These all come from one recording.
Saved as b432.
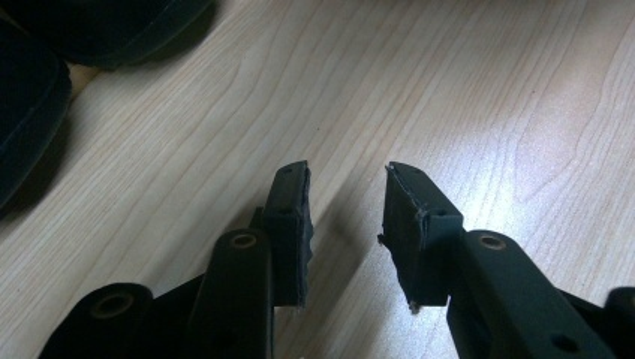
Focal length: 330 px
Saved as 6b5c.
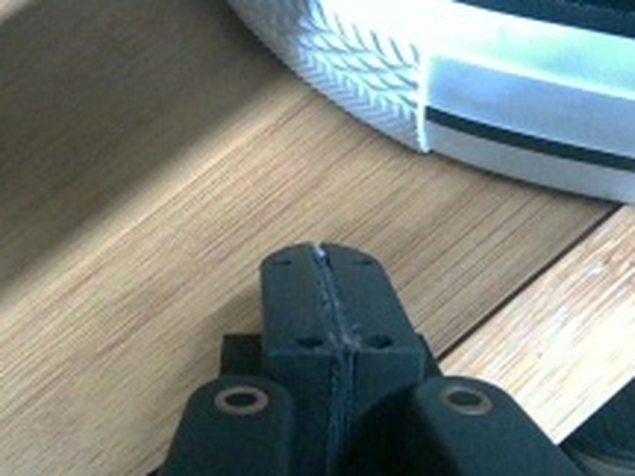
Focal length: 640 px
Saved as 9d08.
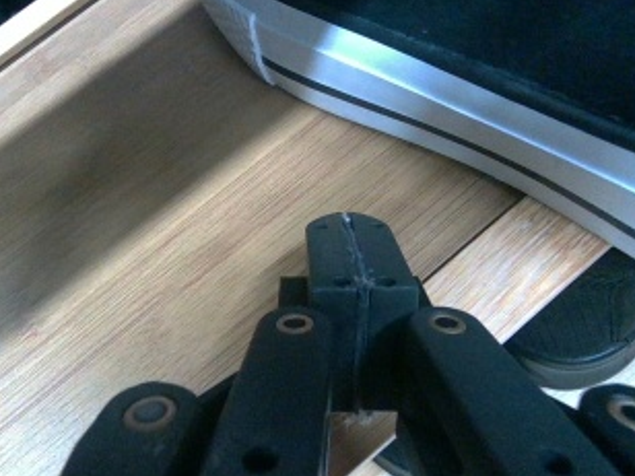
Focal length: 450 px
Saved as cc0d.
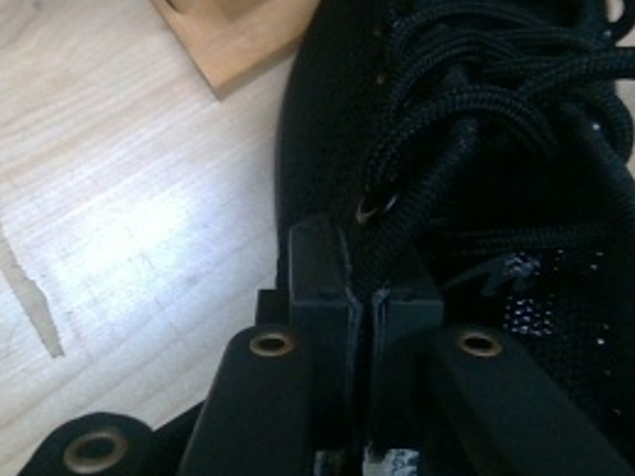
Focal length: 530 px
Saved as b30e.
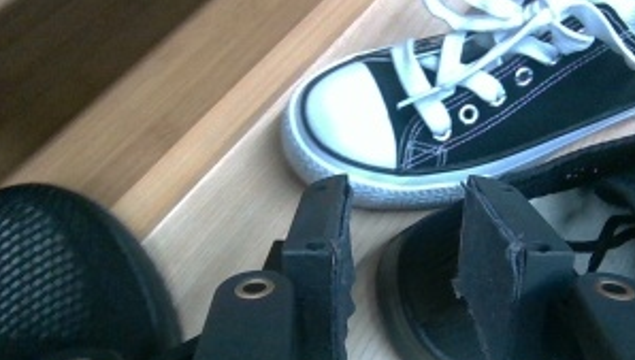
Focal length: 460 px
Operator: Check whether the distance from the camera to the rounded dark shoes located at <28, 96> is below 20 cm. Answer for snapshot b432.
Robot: yes
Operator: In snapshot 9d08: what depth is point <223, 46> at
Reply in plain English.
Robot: About 16 cm.
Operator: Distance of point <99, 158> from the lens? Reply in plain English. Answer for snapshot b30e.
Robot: Depth: 26 cm.
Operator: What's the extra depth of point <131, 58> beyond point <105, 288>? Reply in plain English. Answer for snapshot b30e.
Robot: 9 cm more distance.
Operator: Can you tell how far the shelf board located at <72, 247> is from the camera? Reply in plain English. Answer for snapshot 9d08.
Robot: It's roughly 14 cm from the lens.
